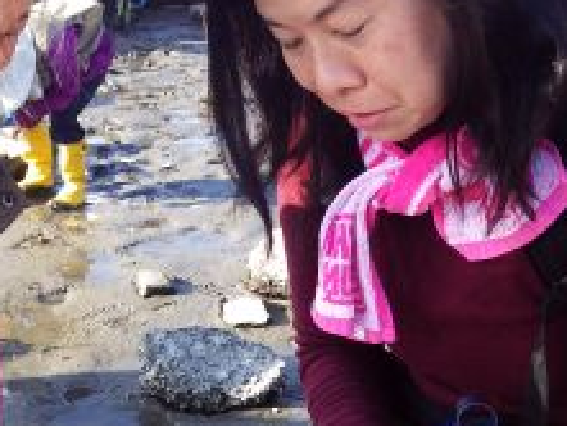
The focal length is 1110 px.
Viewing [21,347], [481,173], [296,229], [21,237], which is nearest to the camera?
[481,173]

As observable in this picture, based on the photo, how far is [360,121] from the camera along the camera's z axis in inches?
54.0

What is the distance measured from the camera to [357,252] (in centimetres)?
144

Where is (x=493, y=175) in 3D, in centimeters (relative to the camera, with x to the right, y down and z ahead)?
(23, -4, 127)

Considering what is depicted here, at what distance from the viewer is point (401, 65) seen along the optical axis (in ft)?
4.21

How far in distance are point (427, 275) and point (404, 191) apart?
0.12 meters

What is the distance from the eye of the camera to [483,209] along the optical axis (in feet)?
4.29

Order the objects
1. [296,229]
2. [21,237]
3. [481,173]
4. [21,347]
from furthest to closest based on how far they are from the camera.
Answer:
[21,237]
[21,347]
[296,229]
[481,173]

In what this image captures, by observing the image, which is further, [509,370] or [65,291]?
[65,291]

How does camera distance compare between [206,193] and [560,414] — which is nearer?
[560,414]

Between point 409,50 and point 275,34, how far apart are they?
18 centimetres

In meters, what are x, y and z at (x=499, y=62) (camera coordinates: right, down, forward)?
(0.25, -0.17, 1.31)

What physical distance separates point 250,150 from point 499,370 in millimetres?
464

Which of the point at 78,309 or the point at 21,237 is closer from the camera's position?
the point at 78,309

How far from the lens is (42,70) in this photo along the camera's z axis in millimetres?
5306

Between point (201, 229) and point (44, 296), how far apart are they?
1.08m

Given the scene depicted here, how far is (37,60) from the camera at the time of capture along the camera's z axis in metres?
5.22

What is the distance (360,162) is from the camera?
1.54 metres

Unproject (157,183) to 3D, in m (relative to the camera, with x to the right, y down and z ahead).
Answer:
(-0.70, -0.16, 6.14)

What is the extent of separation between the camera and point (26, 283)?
15.0ft

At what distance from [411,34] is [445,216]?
0.23m

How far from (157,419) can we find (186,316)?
2.98ft

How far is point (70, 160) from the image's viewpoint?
18.5ft
